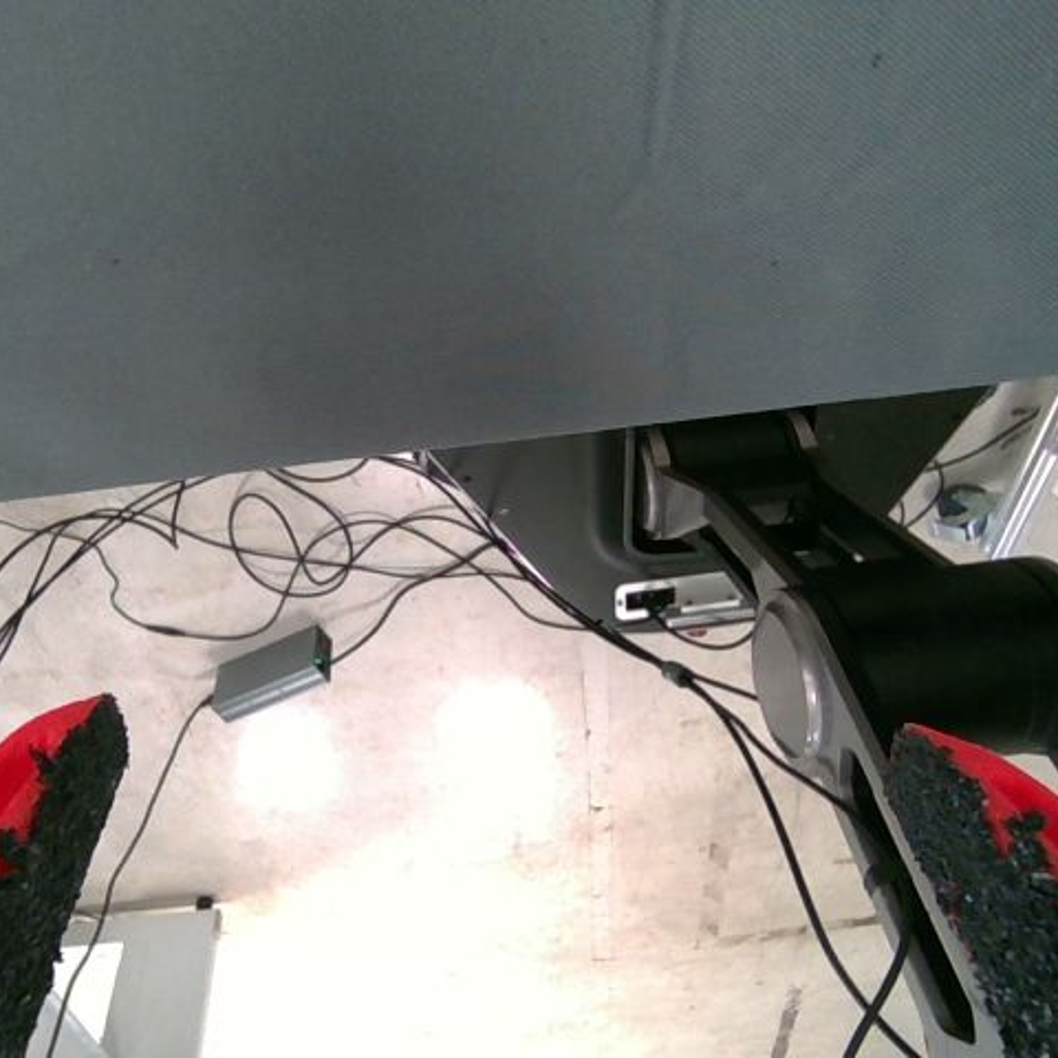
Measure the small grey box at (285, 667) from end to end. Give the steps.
Physical span ≈ 21.3 cm
Opposite edges: (215, 696), (330, 649)
Span in pixels = √((330 - 215)² + (696 - 649)²) = 124 px
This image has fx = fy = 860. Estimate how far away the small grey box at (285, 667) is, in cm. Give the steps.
Depth = focal length × physical span / span in pixels = 860 × 21.3 / 124 = 147.7 cm
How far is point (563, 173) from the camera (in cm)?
19.2
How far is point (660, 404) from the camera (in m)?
0.23
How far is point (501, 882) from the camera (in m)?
1.95
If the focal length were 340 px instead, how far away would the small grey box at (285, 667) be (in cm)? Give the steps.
Depth = focal length × physical span / span in pixels = 340 × 21.3 / 124 = 58.4 cm
